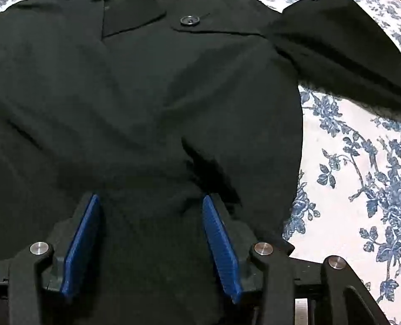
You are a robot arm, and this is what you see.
Of the surface at (244,238) and the surface at (73,28), which has the smaller depth?
[a] the surface at (244,238) [b] the surface at (73,28)
a
Please report the distance between the lens and the surface at (254,146).
[a] 17.1 centimeters [b] 29.4 centimeters [c] 86.4 centimeters [d] 50.4 centimeters
a
Could you estimate how far the surface at (351,54) is from the camera?
[a] 66.7 centimeters [b] 37.8 centimeters [c] 21.4 centimeters
c
How much distance lies between the surface at (351,54) and the surface at (360,45), point to point?
[a] 4.2 centimeters [b] 2.4 centimeters
b
Depth reading at the surface at (227,243)?
[a] 18.7 centimeters [b] 83.7 centimeters [c] 39.6 centimeters [d] 8.9 centimeters
d
The surface at (322,2) is how far from the camera?
[a] 37.8 centimeters [b] 7.2 centimeters [c] 12.5 centimeters [d] 21.7 centimeters
d
Distance of the surface at (254,146) relative to the surface at (322,2)?
[a] 9.9 centimeters [b] 19.1 centimeters
b
